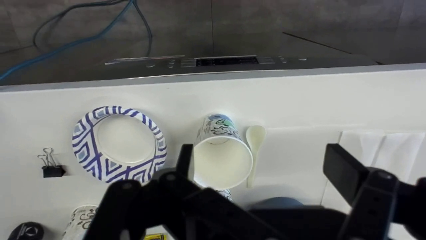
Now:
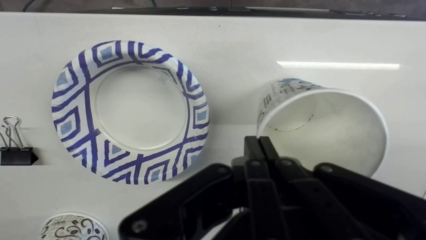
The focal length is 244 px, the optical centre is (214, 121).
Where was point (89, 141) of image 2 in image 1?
[96, 161]
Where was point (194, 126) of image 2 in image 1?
[158, 149]
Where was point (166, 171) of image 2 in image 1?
[144, 176]
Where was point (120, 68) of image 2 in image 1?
[110, 117]
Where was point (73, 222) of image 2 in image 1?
[90, 210]
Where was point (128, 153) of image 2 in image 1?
[121, 166]
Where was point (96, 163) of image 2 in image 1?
[101, 174]
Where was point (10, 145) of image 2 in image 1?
[48, 165]
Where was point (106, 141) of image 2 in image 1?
[106, 159]
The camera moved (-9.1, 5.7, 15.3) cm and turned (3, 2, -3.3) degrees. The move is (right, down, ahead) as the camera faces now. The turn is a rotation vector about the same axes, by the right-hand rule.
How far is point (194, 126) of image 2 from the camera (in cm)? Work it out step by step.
Match in image 1: (158, 149)
Lens distortion: small
Without the rotation = (158, 149) rotated by (-3, -2, 3.3) degrees = (147, 159)
Shift in x = 147 - 194 = -47 px
Pixels from centre = 147 - 214 = -67 px
Depth = (focal length · move right - pixels from centre · move ahead) / shift = (244 · (-9.1) - (-67) · 15.3) / (-47) = (-2220.4 - (-1025.1)) / (-47) = -1195.3 / (-47) = 25.4 cm
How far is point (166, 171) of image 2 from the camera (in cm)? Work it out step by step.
Match in image 1: (144, 176)
Lens distortion: small
Without the rotation = (144, 176) rotated by (-3, -2, 3.3) degrees = (130, 186)
Shift in x = 130 - 166 = -36 px
Pixels from centre = 130 - 214 = -84 px
Depth = (focal length · move right - pixels from centre · move ahead) / shift = (244 · (-9.1) - (-84) · 15.3) / (-36) = (-2220.4 - (-1285.2)) / (-36) = -935.2 / (-36) = 26.0 cm
